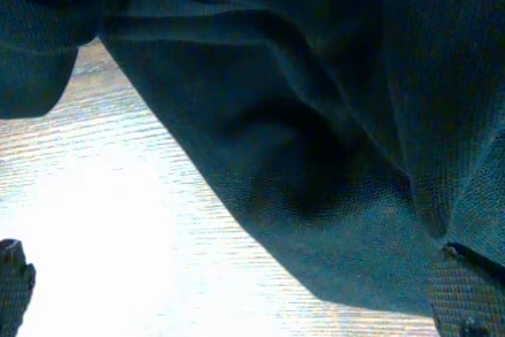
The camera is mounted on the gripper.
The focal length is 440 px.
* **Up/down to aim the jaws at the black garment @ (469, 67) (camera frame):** up
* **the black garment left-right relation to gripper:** right
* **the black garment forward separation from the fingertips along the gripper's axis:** 0.011m
